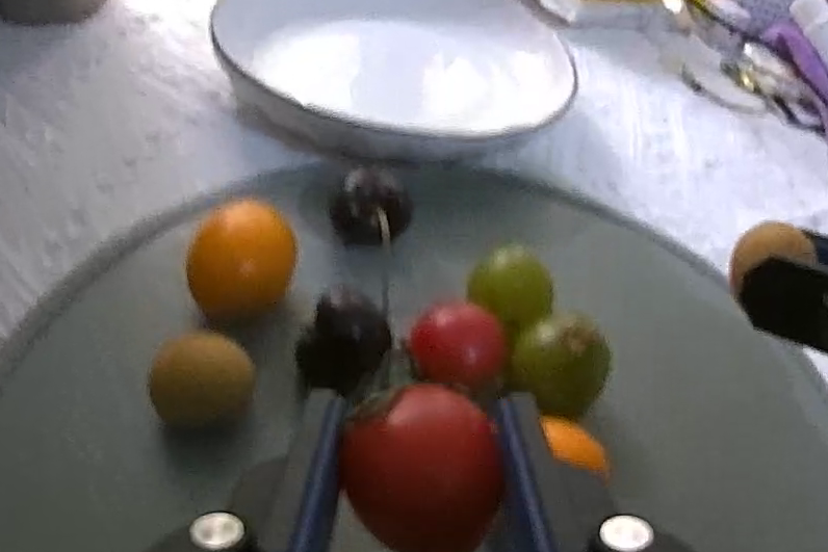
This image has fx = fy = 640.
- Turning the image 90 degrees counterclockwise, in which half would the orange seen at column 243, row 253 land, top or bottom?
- Bottom.
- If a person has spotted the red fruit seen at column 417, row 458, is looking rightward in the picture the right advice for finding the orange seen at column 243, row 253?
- No.
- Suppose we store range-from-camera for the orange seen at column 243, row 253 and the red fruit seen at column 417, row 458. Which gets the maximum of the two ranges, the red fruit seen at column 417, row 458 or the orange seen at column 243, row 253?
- The orange.
